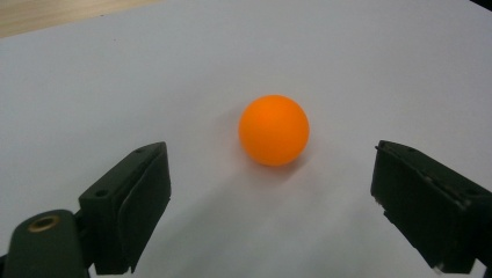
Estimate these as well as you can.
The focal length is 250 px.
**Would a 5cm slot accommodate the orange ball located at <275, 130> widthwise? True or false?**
true

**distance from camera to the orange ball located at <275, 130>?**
Approximately 129mm.

